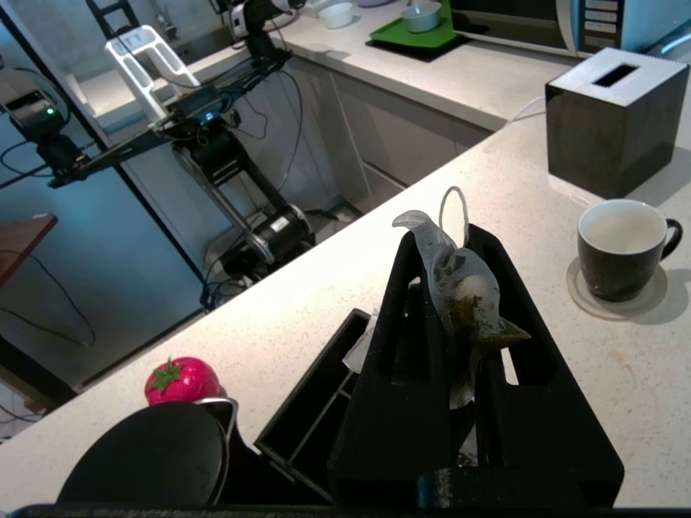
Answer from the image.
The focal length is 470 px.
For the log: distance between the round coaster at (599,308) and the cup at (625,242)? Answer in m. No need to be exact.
roughly 0.09 meters
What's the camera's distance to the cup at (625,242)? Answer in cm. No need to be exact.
roughly 50 centimeters
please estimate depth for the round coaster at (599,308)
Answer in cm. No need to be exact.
roughly 55 centimeters
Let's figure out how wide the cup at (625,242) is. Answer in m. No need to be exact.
roughly 0.10 meters
